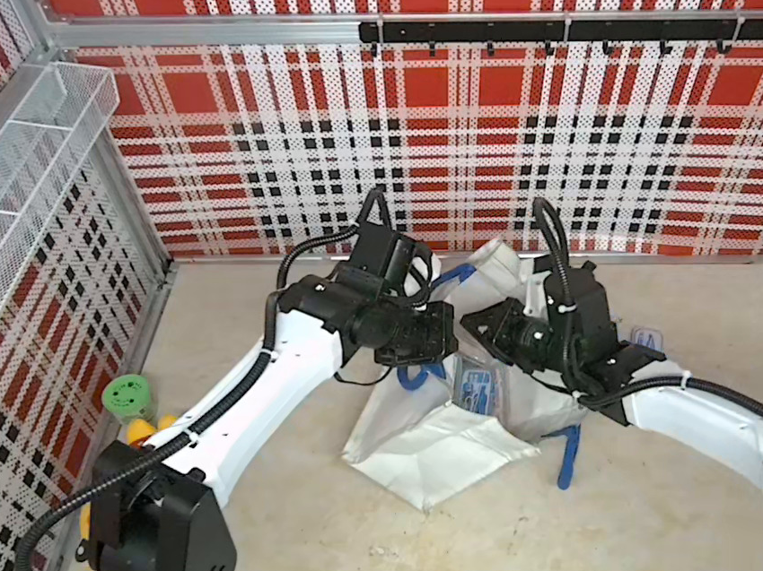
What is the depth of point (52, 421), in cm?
94.6
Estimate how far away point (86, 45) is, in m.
0.938
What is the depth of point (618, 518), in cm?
92.4
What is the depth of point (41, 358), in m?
0.923
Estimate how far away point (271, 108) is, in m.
1.034
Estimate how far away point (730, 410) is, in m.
0.567
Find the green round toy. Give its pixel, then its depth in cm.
(127, 395), 99.5 cm
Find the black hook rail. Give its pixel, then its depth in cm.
(489, 32), 89.5 cm
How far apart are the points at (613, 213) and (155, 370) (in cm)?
85.7
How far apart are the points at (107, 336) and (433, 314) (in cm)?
66.4
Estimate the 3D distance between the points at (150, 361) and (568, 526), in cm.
72.1
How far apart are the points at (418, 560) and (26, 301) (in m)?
0.638
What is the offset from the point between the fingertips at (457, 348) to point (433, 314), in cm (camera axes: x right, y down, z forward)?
-2.9, -4.2, -9.3
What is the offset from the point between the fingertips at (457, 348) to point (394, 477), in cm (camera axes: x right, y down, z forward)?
-8.5, 17.9, 5.6
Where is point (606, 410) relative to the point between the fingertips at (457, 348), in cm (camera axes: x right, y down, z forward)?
15.3, 6.0, -15.5
